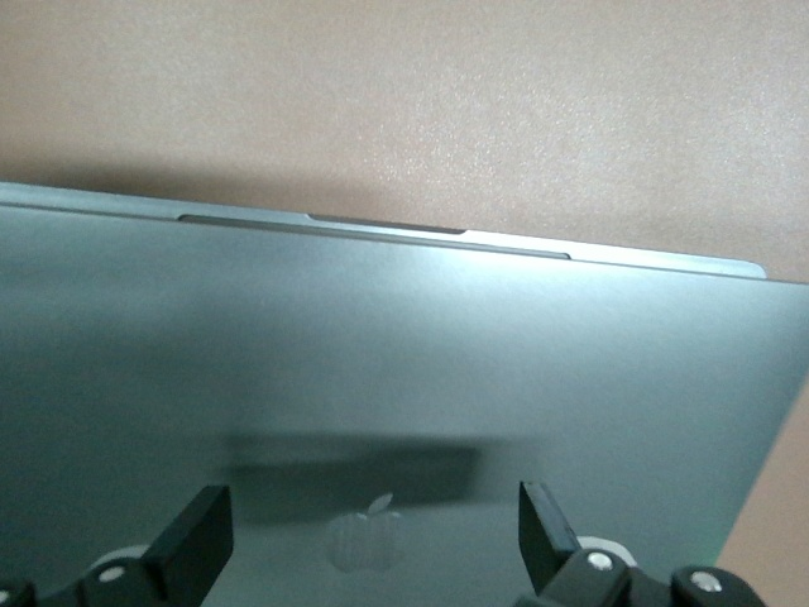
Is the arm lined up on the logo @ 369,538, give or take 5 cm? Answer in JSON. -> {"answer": true}
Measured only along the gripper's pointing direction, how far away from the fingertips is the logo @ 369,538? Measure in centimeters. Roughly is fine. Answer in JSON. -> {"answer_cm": 2}
